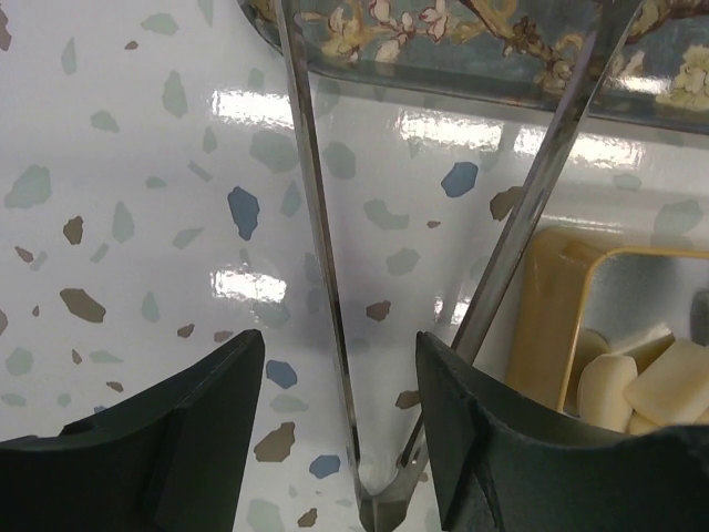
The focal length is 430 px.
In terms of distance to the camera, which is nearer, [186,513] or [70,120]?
[186,513]

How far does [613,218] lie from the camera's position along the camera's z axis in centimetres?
17.6

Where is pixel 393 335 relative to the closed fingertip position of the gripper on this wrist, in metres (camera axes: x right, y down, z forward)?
(0.022, 0.004, 0.041)

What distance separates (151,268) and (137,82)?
2.95 inches

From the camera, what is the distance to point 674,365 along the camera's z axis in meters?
0.173

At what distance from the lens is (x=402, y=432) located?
20.0 cm

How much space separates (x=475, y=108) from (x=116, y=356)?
18.8 cm

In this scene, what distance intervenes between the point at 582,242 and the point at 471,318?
5.2cm

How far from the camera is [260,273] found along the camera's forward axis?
0.184 m

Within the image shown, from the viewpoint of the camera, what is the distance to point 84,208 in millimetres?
180

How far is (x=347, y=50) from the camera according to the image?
0.525 ft

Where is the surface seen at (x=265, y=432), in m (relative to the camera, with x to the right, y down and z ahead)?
(-0.045, 0.076, 0.202)

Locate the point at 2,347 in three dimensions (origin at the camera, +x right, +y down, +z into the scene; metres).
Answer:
(-0.164, 0.035, 0.195)

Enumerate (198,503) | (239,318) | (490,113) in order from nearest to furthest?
1. (198,503)
2. (490,113)
3. (239,318)

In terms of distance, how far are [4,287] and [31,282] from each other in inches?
0.50

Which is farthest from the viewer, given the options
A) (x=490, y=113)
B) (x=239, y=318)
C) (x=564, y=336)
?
(x=239, y=318)

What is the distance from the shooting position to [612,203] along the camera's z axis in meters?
0.174

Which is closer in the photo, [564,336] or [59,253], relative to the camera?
[564,336]

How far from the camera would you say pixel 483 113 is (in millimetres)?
167

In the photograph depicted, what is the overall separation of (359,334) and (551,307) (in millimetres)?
79

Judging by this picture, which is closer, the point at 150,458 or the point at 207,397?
the point at 150,458

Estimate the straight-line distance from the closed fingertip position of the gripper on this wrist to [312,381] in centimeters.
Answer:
5.5

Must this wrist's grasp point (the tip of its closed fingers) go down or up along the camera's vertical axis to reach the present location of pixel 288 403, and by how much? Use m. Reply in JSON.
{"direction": "down", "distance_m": 0.037}

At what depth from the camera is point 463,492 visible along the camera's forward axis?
84 mm

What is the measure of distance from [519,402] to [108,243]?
0.570ft

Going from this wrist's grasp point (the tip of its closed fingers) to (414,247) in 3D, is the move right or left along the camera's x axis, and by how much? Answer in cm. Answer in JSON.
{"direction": "right", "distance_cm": 3.0}

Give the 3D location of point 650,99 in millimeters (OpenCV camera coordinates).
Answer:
(109, -64, 161)
